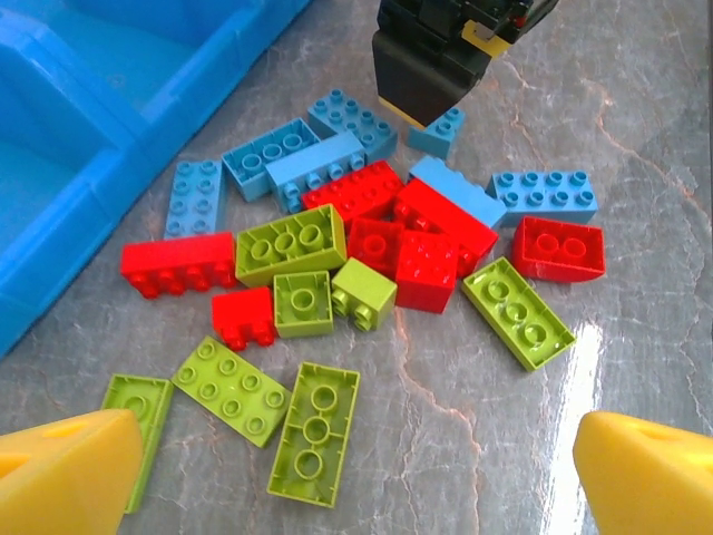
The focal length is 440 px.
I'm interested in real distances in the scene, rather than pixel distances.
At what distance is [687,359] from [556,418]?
8.9cm

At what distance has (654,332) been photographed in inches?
10.18

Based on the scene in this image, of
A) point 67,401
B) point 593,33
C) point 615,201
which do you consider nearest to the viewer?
point 67,401

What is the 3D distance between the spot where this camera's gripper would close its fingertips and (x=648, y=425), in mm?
57

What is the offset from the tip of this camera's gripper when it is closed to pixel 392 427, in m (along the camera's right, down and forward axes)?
(0.021, 0.051, 0.142)

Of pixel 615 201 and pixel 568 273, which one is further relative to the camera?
pixel 615 201

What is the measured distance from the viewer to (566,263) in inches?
10.33

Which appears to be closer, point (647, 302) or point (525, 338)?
point (525, 338)

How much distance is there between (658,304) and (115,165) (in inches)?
13.28

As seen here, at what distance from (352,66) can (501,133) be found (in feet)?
0.46

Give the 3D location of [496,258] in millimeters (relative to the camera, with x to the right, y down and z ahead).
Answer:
(94, -7, 284)

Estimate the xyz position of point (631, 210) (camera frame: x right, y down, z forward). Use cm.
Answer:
(19.3, -4.0, 30.0)

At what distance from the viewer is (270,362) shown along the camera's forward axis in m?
0.25

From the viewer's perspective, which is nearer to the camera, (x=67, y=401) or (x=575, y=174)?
(x=67, y=401)

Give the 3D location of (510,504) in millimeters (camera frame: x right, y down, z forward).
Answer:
(80, 118, 217)

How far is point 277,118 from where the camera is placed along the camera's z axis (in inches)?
13.59

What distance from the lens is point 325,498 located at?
0.668 feet

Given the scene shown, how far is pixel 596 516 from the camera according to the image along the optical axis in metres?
0.09

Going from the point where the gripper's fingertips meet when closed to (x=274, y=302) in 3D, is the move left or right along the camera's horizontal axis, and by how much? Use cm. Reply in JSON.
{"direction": "left", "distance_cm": 4.4}

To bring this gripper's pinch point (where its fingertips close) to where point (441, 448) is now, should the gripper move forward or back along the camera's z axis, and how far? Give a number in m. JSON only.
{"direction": "forward", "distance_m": 0.137}

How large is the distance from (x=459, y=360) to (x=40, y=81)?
0.27m

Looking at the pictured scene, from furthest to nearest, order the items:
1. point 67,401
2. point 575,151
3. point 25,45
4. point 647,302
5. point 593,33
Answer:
point 593,33, point 575,151, point 647,302, point 67,401, point 25,45

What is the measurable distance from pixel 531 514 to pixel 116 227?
0.30 meters

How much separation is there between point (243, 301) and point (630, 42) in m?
0.40

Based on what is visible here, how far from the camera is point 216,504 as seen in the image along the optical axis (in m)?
0.22

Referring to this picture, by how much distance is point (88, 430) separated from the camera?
79mm

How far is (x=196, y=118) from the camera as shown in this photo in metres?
0.31
